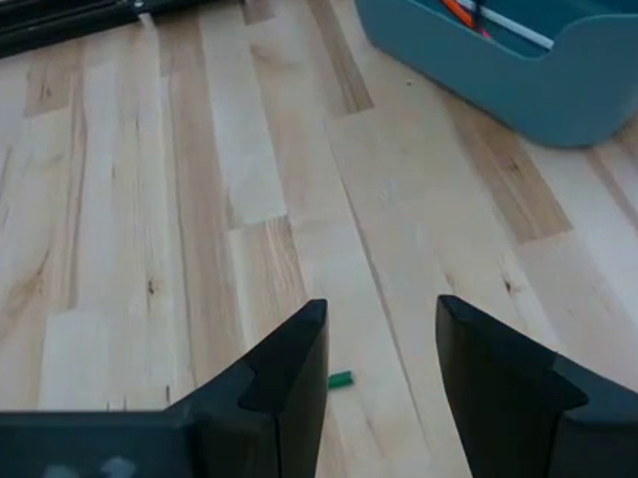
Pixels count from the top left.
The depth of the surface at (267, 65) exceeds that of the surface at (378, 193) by 3.7 in.
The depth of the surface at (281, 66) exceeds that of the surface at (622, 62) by 7.1 in.
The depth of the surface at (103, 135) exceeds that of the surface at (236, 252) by 3.4 in.
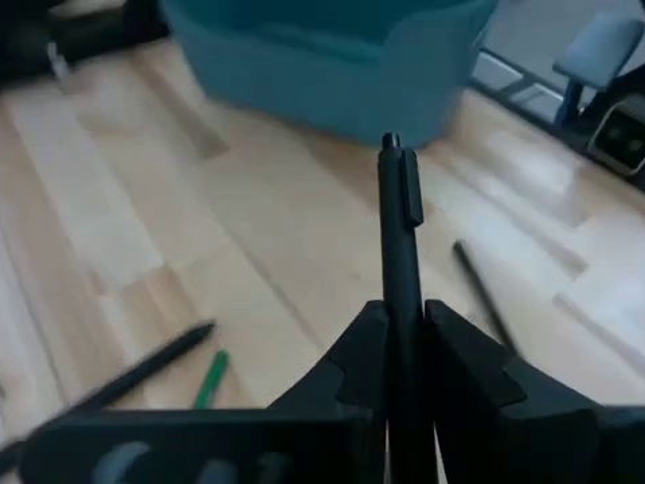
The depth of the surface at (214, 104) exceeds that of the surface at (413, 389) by 12.8 in.
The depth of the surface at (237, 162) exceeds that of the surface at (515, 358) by 11.3 in.
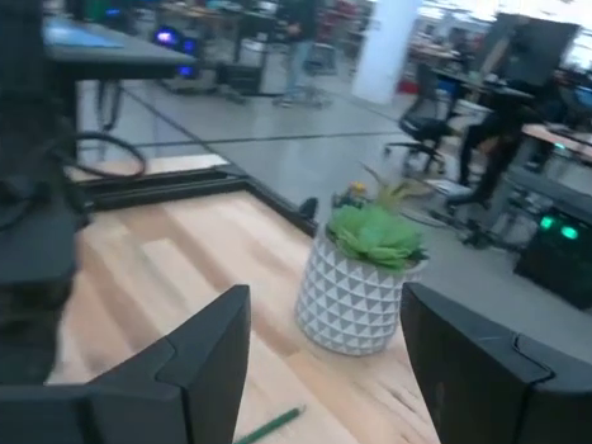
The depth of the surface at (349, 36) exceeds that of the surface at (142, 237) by 198.9 in.
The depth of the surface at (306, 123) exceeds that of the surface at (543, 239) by 87.7 in.
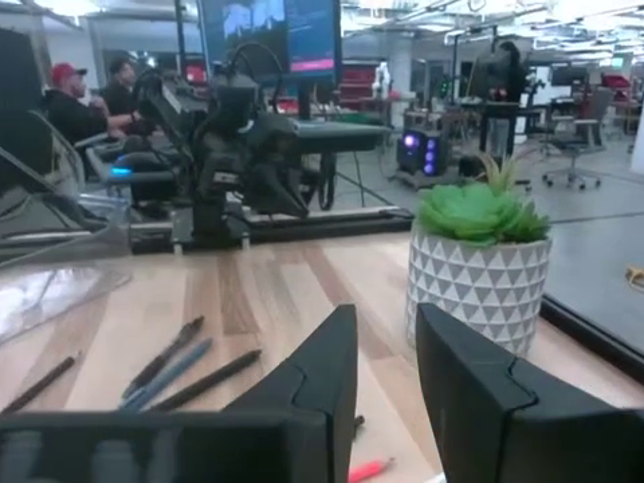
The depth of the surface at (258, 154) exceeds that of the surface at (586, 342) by 5.6 in.
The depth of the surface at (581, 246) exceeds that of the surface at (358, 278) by 107.3 in.
